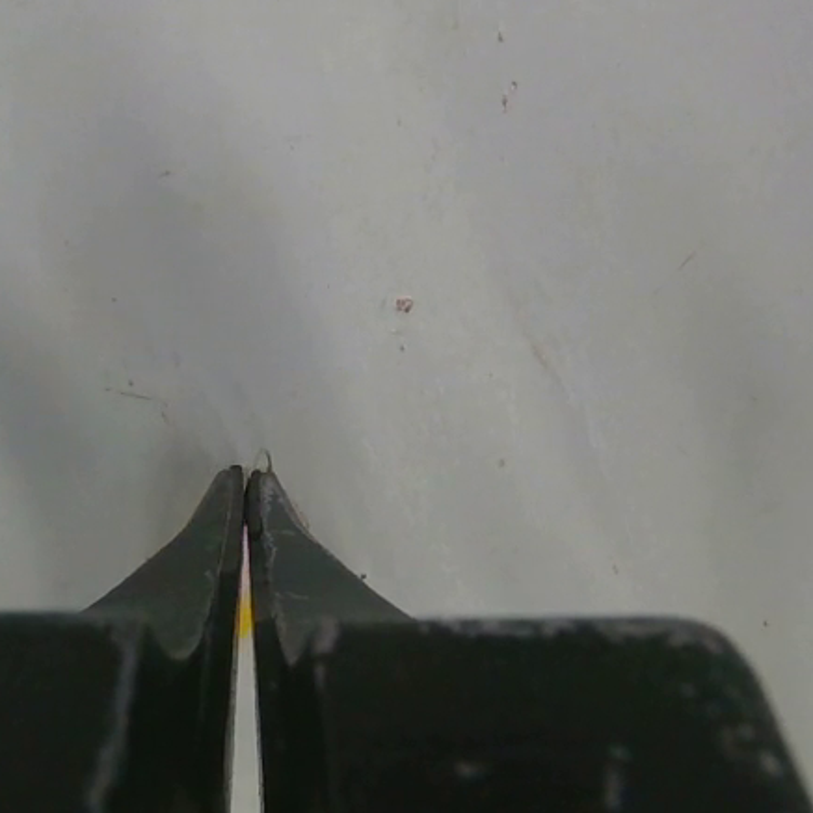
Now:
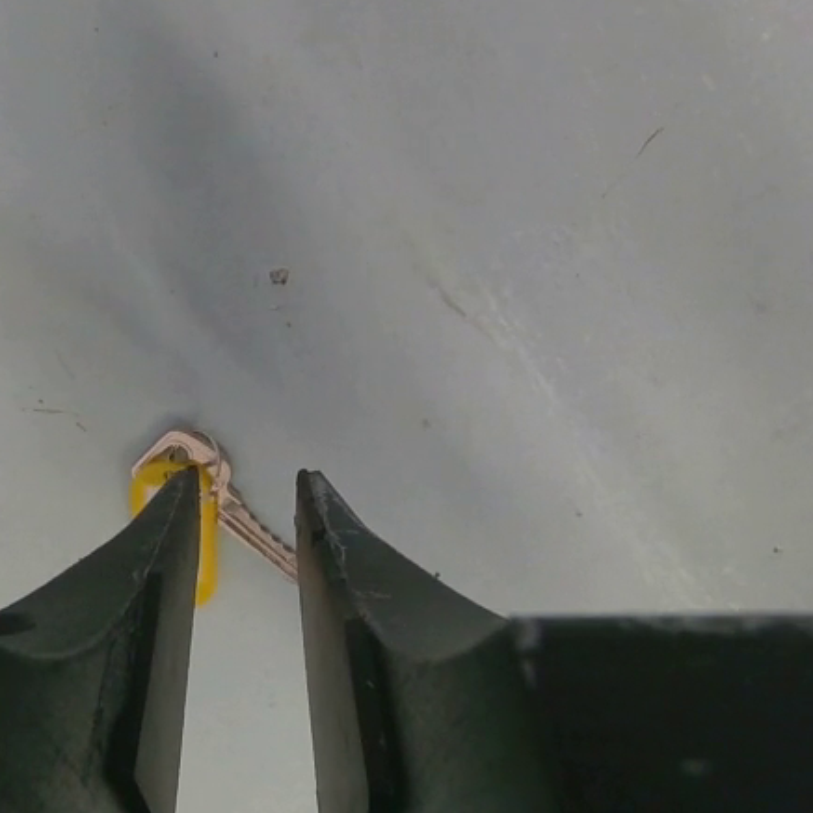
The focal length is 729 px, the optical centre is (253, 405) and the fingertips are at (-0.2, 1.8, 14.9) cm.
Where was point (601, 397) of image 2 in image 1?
[640, 457]
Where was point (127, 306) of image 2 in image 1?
[257, 304]
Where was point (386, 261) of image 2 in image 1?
[493, 309]
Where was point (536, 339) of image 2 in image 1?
[597, 398]
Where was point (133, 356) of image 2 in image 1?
[246, 353]
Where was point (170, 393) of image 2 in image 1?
[270, 397]
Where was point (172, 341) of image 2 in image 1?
[289, 345]
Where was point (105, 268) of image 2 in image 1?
[248, 267]
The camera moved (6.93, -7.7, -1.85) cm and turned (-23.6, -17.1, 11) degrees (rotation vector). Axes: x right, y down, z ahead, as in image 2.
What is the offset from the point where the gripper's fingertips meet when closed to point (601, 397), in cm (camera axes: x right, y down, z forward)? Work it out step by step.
Match in image 1: (640, 457)
Lens distortion: small
With the camera's turn undone = (640, 457) rotated by (23.6, 17.1, -11) degrees = (1014, -16)
Parallax in x = 1014 - 601 = 413 px
Pixels from centre = 1014 - 253 = 761 px
Depth = (focal length * move right - pixels from centre * move ahead) / parallax = (729 * 6.93 - 761 * (-1.85)) / 413 = (5051.97 - (-1407.85)) / 413 = 6459.82 / 413 = 15.6 cm
Right of the camera = (x - centre x) * depth / focal length = (601 - 253) * 15.6 / 729 = 7.4 cm
Down from the camera = (y - centre y) * depth / focal length = (397 - 405) * 15.6 / 729 = -0.2 cm
From the fingertips = (right, down, depth) - fingertips = (7.4, -0.2, 15.6) - (-0.2, 1.8, 14.9) = (7.6, -2.0, 0.7) cm
Would the fingertips close on that exact spot? no
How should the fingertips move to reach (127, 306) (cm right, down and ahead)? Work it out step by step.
Match in image 1: (257, 304)
Lens distortion: small
With the camera's turn undone = (257, 304) rotated by (23.6, 17.1, -11) degrees = (445, -79)
Parallax in y = -79 - 306 = -385 px
Pixels from centre = -79 - 405 = -484 px
Depth = (focal length * move down - pixels from centre * move ahead) / parallax = (729 * (-7.7) - (-484) * (-1.85)) / (-385) = (-5613.3 - 895.4) / (-385) = -6508.7 / (-385) = 16.9 cm
Right of the camera = (x - centre x) * depth / focal length = (127 - 253) * 16.9 / 729 = -2.9 cm
Down from the camera = (y - centre y) * depth / focal length = (306 - 405) * 16.9 / 729 = -2.3 cm
From the fingertips = (right, down, depth) - fingertips = (-2.9, -2.3, 16.9) - (-0.2, 1.8, 14.9) = (-2.7, -4.1, 2.0) cm
Would the fingertips close on that exact spot? no
